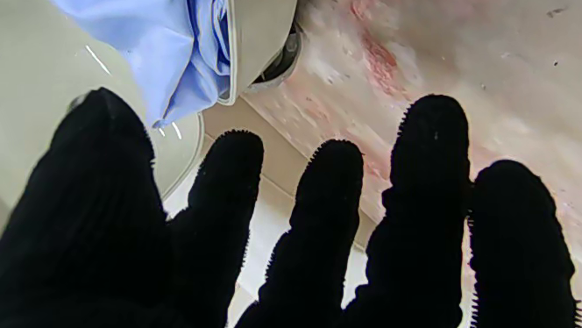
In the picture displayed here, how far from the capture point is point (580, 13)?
6.19 inches

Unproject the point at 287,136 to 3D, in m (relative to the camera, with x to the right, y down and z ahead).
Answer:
(-0.005, -0.026, 0.437)

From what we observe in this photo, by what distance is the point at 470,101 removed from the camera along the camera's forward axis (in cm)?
22.5

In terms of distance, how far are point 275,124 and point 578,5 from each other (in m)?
0.299

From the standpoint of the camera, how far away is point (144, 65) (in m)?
0.226

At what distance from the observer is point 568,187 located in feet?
0.731

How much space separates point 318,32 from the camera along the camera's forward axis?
0.270 metres

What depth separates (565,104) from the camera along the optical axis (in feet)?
0.623

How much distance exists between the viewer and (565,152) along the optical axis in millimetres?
208

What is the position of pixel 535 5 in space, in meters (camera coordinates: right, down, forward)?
(0.079, -0.052, 0.165)

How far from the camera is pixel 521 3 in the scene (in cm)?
16.8

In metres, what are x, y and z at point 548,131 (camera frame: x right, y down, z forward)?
(0.101, -0.014, 0.206)

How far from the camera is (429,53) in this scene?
0.220m
